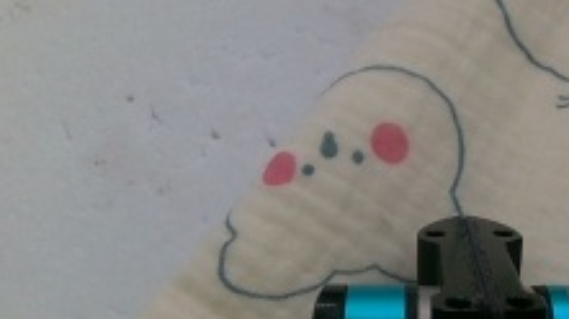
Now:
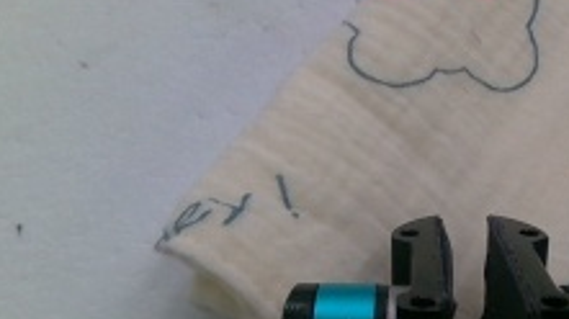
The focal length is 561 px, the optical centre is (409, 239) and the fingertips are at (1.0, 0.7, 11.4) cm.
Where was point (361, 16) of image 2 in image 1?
[243, 213]
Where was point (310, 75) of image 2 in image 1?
[172, 292]
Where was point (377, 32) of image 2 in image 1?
[258, 235]
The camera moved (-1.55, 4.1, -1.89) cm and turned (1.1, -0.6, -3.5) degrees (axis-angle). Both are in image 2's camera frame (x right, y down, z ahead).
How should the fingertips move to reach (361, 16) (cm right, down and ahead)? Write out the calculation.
Same point in image 1: (243, 213)
Lens distortion: small
Without the rotation = (243, 213) rotated by (-1.1, 0.6, 3.5) degrees = (251, 214)
Disparity in y = 214 - 16 = 198 px
Pixels from centre = 214 - 239 = -25 px
Depth = (focal length × move down - pixels from centre × move ahead) / disparity = (561 × 4.1 - (-25) × (-1.89)) / 198 = (2300.1 - 47.25) / 198 = 2252.85 / 198 = 11.4 cm
Right of the camera = (x - centre x) × depth / focal length = (361 - 409) × 11.4 / 561 = -1.0 cm
Down from the camera = (y - centre y) × depth / focal length = (16 - 239) × 11.4 / 561 = -4.5 cm
Offset = (right, down, depth) - fingertips = (-1.0, -4.5, 11.4) - (1.0, 0.7, 11.4) = (-2.0, -5.2, 0.0) cm
If I closed now, would that point be between the fingertips? no
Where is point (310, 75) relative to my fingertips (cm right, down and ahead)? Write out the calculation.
Same point in image 1: (172, 292)
Lens distortion: small
Without the rotation = (172, 292) rotated by (-1.1, 0.6, 3.5) degrees = (175, 288)
Disparity in y = 288 - 75 = 213 px
Pixels from centre = 288 - 239 = 49 px
Depth = (focal length × move down - pixels from centre × move ahead) / disparity = (561 × 4.1 - 49 × (-1.89)) / 213 = (2300.1 - (-92.61)) / 213 = 2392.71 / 213 = 11.2 cm
Right of the camera = (x - centre x) × depth / focal length = (310 - 409) × 11.2 / 561 = -2.0 cm
Down from the camera = (y - centre y) × depth / focal length = (75 - 239) × 11.2 / 561 = -3.3 cm
Offset = (right, down, depth) - fingertips = (-2.0, -3.3, 11.2) - (1.0, 0.7, 11.4) = (-3.0, -4.0, -0.2) cm
If I closed now, would that point be between the fingertips? no
